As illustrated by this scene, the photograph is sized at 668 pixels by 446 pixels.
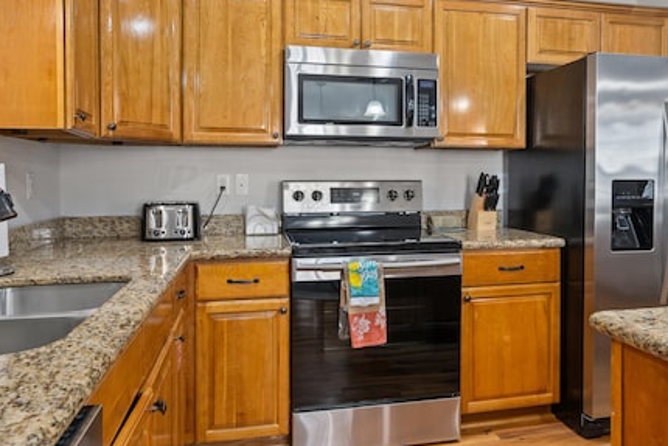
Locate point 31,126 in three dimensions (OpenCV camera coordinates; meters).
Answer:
(-0.96, -0.31, 1.73)

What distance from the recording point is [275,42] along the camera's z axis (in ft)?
8.15

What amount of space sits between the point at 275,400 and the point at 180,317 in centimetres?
59

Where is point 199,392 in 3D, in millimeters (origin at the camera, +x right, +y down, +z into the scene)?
(-539, 681, 2203)

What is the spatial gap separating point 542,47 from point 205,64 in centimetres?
174

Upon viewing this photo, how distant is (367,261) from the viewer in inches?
86.8

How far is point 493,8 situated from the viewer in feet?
8.68

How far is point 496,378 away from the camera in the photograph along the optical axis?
2.43m

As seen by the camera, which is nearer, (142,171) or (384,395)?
(384,395)

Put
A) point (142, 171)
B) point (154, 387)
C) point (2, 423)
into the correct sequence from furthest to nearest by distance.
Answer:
1. point (142, 171)
2. point (154, 387)
3. point (2, 423)

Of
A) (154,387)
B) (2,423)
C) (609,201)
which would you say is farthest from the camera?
(609,201)

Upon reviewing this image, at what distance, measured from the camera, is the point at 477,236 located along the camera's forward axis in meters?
2.55

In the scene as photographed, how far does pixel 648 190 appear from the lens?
7.52ft

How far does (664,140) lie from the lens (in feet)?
7.45

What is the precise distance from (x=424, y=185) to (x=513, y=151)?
0.55 meters

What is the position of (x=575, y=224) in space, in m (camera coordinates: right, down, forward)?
(1.11, 0.01, 2.37)

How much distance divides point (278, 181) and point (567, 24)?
1.78 metres

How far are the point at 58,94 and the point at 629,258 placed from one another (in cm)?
236

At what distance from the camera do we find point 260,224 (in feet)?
8.63

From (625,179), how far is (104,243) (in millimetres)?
2381

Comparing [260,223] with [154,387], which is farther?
[260,223]

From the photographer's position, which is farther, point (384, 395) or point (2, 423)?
point (384, 395)

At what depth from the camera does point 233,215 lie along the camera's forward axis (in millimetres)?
2770
